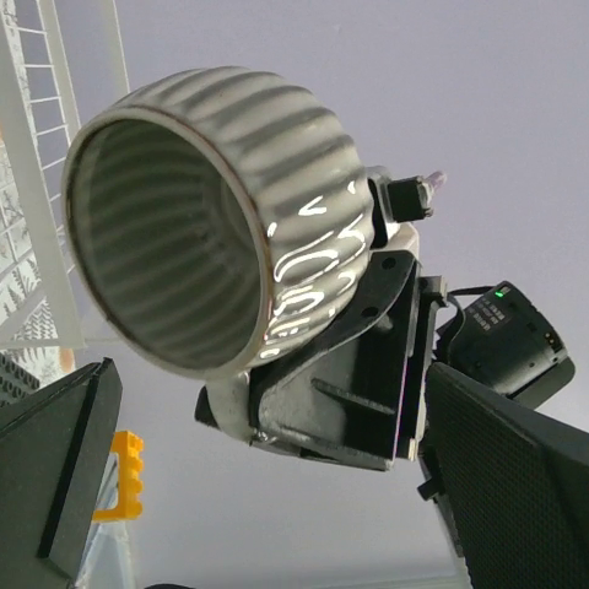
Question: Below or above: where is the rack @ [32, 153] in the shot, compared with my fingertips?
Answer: above

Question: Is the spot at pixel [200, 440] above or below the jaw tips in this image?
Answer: below

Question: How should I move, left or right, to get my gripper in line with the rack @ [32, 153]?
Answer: left

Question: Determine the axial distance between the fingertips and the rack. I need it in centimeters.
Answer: 14.2 centimeters

